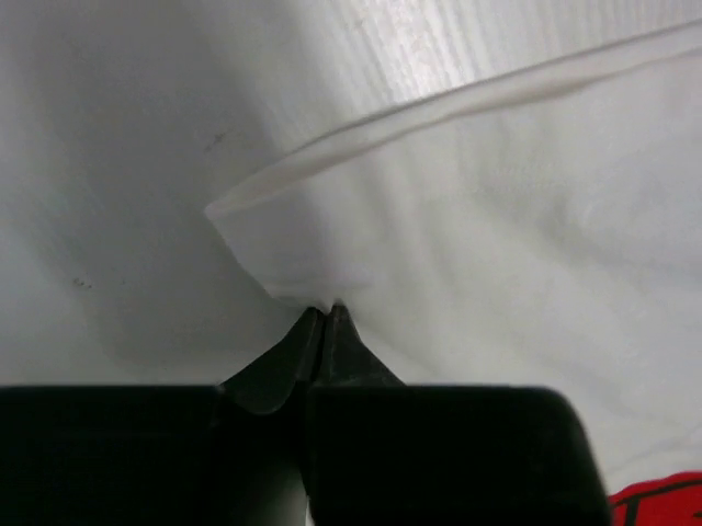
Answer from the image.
Q1. How far away from the viewer does the surface at (443, 356) sit?
A1. 16.6cm

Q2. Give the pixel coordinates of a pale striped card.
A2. not visible

Q3. What depth would a depth sensor at the camera report for the white t-shirt at pixel (494, 252)?
A3. 14.5cm

